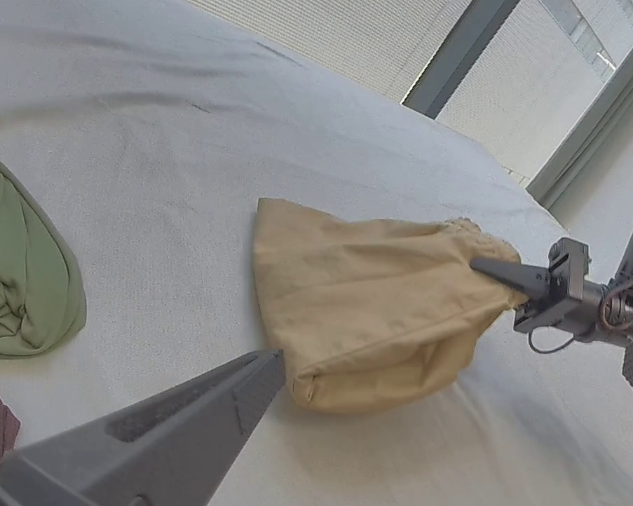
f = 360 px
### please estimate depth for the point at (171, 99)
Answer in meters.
0.493 m

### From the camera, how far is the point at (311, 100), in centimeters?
79.0 cm

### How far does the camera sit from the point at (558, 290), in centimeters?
27.4 cm

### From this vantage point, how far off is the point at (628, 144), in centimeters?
141.7 cm

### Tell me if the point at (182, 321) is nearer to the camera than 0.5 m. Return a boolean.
true

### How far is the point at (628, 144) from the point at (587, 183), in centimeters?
34.0 cm

